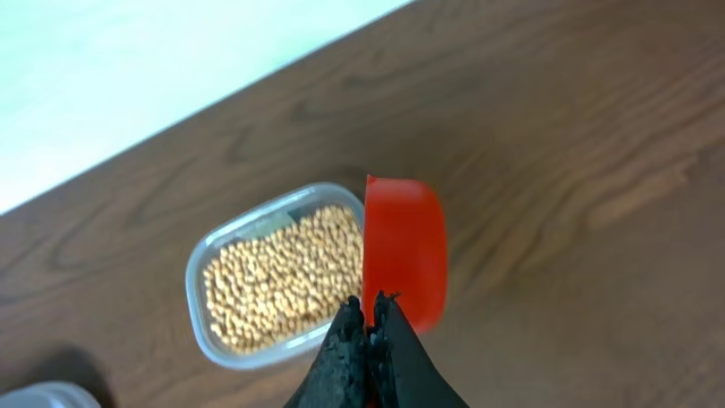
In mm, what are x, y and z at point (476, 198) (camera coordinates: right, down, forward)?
(115, -3, 360)

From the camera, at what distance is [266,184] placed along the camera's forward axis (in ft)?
1.349

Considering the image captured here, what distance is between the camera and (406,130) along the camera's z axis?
406 millimetres

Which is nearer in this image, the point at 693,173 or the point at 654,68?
the point at 693,173

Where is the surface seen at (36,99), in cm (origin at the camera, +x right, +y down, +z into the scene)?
(-33.1, -10.6, 37.3)

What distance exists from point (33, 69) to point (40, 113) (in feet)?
0.182

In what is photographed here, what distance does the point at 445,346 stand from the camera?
0.313 m

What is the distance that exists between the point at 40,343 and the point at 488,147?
0.514 meters

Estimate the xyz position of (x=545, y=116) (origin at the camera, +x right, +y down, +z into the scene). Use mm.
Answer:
(195, -90, 381)

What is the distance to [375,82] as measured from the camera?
1.447 feet

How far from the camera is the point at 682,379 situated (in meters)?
0.274

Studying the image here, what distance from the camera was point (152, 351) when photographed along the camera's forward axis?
0.359 m

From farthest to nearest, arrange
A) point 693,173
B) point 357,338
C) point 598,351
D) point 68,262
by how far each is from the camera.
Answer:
point 68,262 → point 693,173 → point 598,351 → point 357,338

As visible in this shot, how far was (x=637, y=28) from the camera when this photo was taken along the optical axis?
403 millimetres

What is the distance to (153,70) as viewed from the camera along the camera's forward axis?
15.90 inches

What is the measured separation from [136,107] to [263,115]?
14.7 centimetres

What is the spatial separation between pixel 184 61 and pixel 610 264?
1.556 ft

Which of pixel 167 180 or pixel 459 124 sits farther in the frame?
pixel 167 180

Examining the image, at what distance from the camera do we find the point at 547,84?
0.397 m

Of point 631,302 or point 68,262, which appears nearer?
point 631,302

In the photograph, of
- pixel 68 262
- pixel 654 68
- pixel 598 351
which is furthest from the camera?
pixel 68 262

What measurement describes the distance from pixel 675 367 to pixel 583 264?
94mm

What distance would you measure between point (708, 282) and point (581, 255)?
0.093 m
